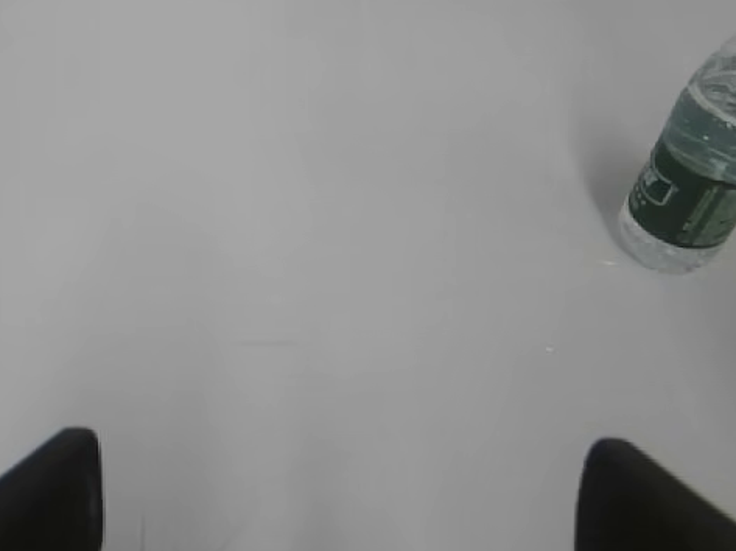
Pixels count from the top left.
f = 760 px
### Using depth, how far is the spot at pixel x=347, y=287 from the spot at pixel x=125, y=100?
0.220 m.

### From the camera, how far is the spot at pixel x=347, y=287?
0.423 m.

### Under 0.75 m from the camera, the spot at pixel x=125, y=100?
Yes.

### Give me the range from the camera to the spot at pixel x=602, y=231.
0.460 m.

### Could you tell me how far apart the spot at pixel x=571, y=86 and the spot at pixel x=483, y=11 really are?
0.108 m.

